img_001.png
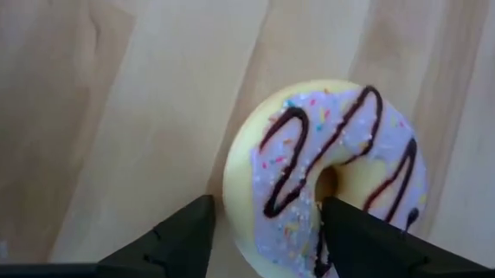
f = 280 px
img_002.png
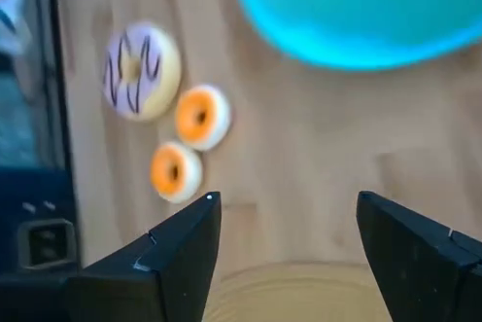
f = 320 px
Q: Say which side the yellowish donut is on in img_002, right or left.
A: left
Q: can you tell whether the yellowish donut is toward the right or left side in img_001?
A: right
